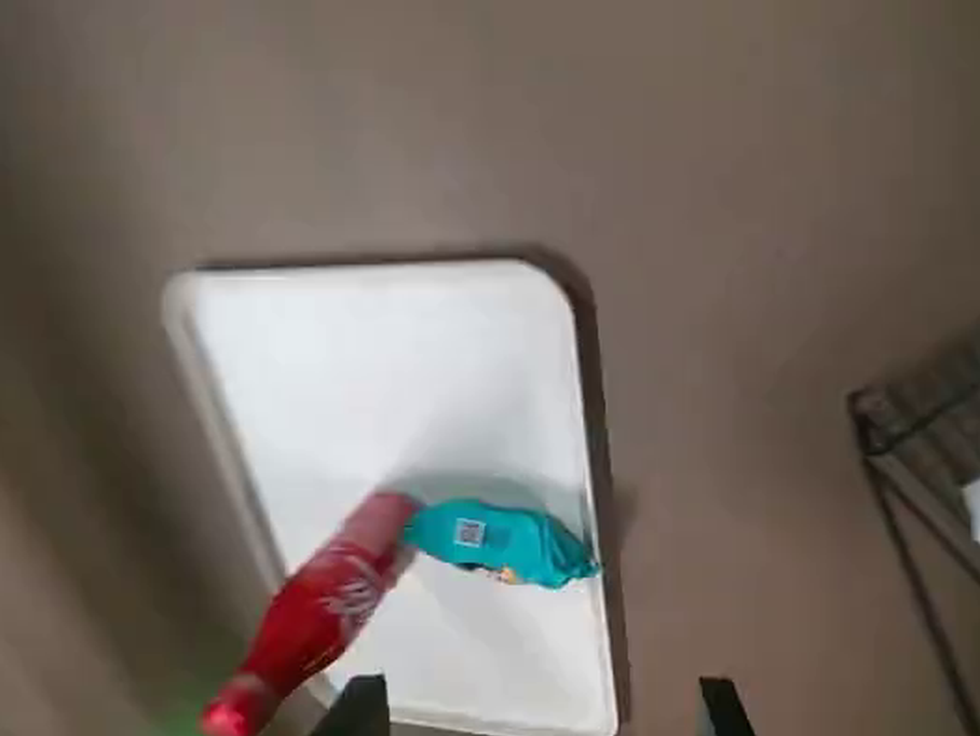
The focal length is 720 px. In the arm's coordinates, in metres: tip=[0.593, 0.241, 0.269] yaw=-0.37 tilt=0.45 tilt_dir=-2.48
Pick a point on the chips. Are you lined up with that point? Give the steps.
Chips: pixel (502, 541)
Where the gripper would land: (692, 315)
Offset right in the image ~ -0.106 m
Offset up in the image ~ -0.144 m
Image right, in the arm's axes = (cos(yaw), sin(yaw)) = (cos(-0.37), sin(-0.37)) = (0.932, -0.362)
Image up, in the arm's axes = (-sin(yaw), cos(yaw)) = (0.362, 0.932)
Move = offset right * image right + offset up * image up = -0.106 * (0.932, -0.362) + (-0.144) * (0.362, 0.932) = (-0.151, -0.096) m
New position = tip + move = (0.593, 0.241) + (-0.151, -0.096) = (0.442, 0.145) m
Length of the move = sqrt((-0.151)**2 + (-0.096)**2) = 0.179 m
Lined up (within 0.02 m)? 0.179 >= 0.02, so no
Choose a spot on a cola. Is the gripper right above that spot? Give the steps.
Cola: pixel (308, 626)
Where the gripper would land: (692, 315)
Offset right in the image ~ -0.182 m
Offset up in the image ~ -0.147 m
Image right, in the arm's axes = (cos(yaw), sin(yaw)) = (cos(-0.37), sin(-0.37)) = (0.932, -0.362)
Image up, in the arm's axes = (-sin(yaw), cos(yaw)) = (0.362, 0.932)
Move = offset right * image right + offset up * image up = -0.182 * (0.932, -0.362) + (-0.147) * (0.362, 0.932) = (-0.223, -0.071) m
New position = tip + move = (0.593, 0.241) + (-0.223, -0.071) = (0.370, 0.170) m
Length of the move = sqrt((-0.223)**2 + (-0.071)**2) = 0.234 m
Lined up (within 0.02 m)? 0.234 >= 0.02, so no
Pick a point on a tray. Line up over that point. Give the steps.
Tray: pixel (386, 369)
Where the gripper would land: (692, 315)
Offset right in the image ~ -0.186 m
Offset up in the image ~ -0.049 m
Image right, in the arm's axes = (cos(yaw), sin(yaw)) = (cos(-0.37), sin(-0.37)) = (0.932, -0.362)
Image up, in the arm's axes = (-sin(yaw), cos(yaw)) = (0.362, 0.932)
Move = offset right * image right + offset up * image up = -0.186 * (0.932, -0.362) + (-0.049) * (0.362, 0.932) = (-0.191, 0.022) m
New position = tip + move = (0.593, 0.241) + (-0.191, 0.022) = (0.402, 0.263) m
Length of the move = sqrt((-0.191)**2 + 0.022**2) = 0.192 m
Lined up already (within 0.02 m)? 0.192 >= 0.02, so no
